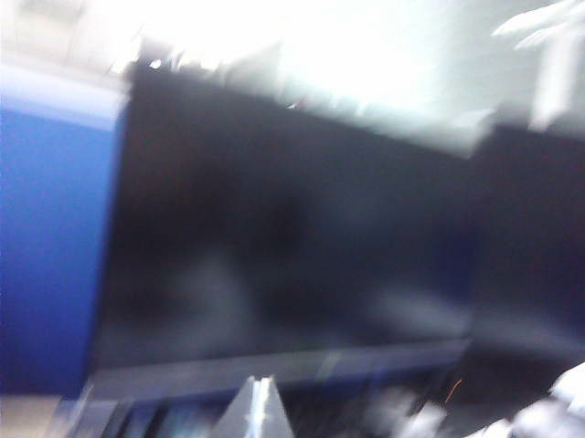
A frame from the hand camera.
<question>What's the depth of the surface at (476,322) in this frame in cm? Return JSON.</question>
<answer>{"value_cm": 77.0}</answer>
<question>What's the depth of the surface at (169,115) in this frame in cm? Return JSON.</question>
<answer>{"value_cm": 44.0}</answer>
<question>what depth is the surface at (441,109) at
Give it in cm. Return JSON.</question>
<answer>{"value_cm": 196.3}</answer>
<question>which of the surface at (167,246) and the surface at (470,195) does the camera see from farther away
Return JSON.</question>
<answer>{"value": "surface at (470,195)"}</answer>
<question>Could you estimate how far the surface at (284,332) is from the camera in cm? Return JSON.</question>
<answer>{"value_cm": 55.7}</answer>
<question>Given 150 cm, is the surface at (23,30) nearer the camera than that? Return JSON.</question>
<answer>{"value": true}</answer>
